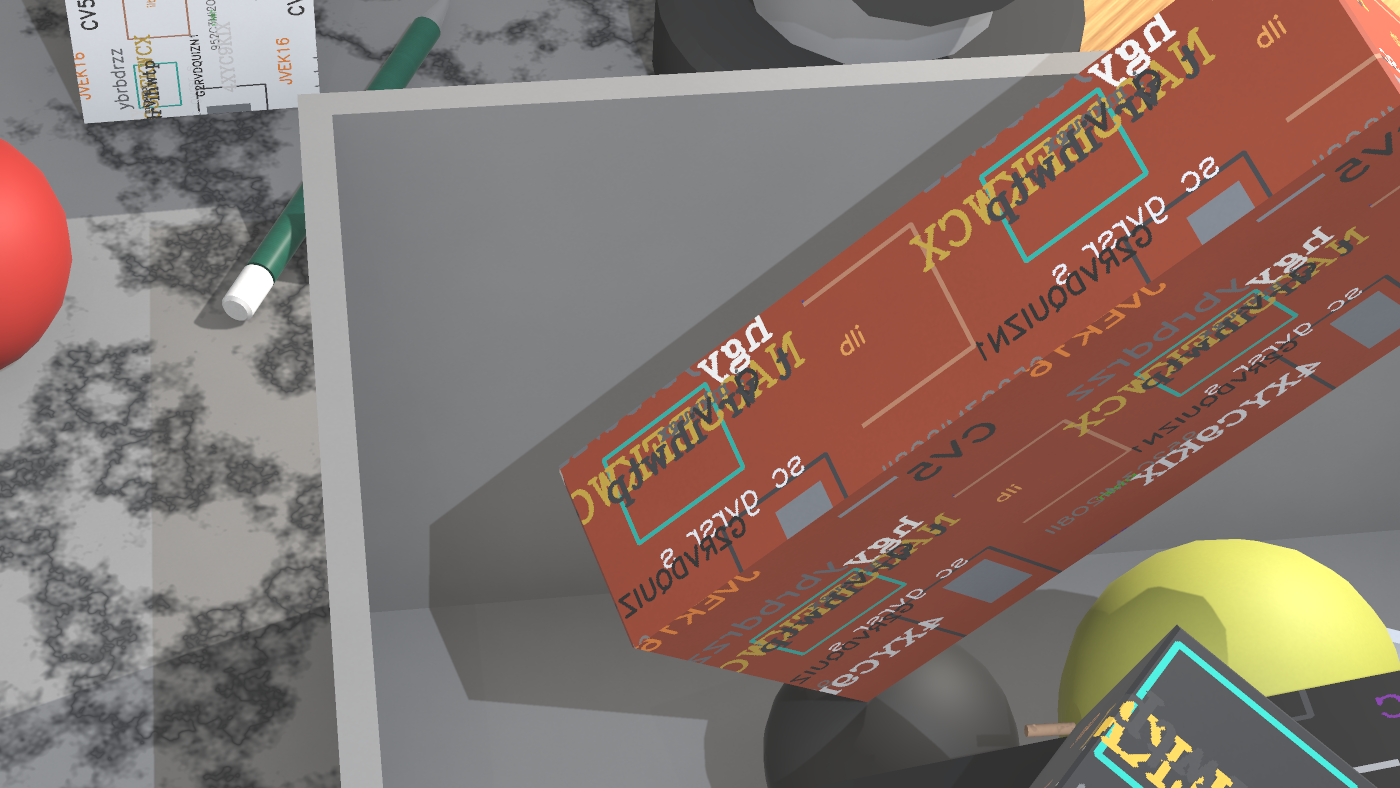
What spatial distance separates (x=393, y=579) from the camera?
2.167 feet

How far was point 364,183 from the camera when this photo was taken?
56.0 cm

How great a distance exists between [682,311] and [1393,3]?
356 mm

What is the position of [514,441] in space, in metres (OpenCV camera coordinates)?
(-0.044, 0.011, 0.628)

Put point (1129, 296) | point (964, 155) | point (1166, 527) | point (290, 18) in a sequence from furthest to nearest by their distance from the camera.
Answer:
1. point (290, 18)
2. point (1166, 527)
3. point (964, 155)
4. point (1129, 296)

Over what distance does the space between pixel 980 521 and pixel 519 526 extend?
169 millimetres

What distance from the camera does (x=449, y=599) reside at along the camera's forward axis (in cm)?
67.0

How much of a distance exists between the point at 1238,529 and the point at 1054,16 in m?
0.178

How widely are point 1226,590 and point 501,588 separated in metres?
0.209

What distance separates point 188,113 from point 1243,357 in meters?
0.393

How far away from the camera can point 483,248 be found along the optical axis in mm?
579

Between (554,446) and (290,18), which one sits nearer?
(554,446)

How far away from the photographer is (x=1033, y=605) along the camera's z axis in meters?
0.682

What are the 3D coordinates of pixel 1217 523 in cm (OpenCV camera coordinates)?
(13.4, 3.3, 69.1)

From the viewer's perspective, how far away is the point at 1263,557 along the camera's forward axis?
537mm

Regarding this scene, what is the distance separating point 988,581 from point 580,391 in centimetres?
12.2

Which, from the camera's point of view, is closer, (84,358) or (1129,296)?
(1129,296)

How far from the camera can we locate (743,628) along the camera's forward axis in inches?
20.26

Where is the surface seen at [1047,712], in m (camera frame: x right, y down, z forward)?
(0.086, 0.079, 0.659)

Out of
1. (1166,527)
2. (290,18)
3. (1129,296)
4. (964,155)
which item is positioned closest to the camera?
(1129,296)

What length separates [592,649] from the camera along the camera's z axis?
0.665m

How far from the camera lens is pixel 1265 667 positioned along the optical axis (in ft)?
1.693
